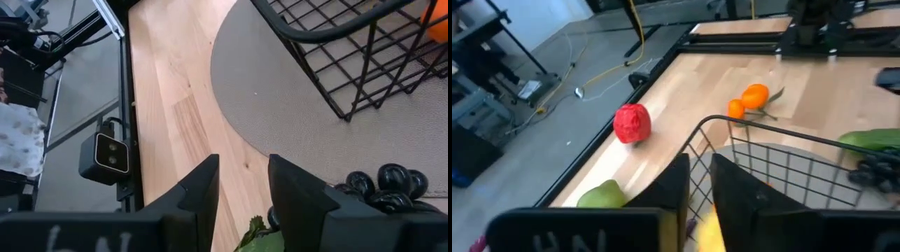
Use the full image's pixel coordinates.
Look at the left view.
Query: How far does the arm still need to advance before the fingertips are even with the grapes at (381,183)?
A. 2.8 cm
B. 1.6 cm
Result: B.
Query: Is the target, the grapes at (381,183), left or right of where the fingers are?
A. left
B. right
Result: B.
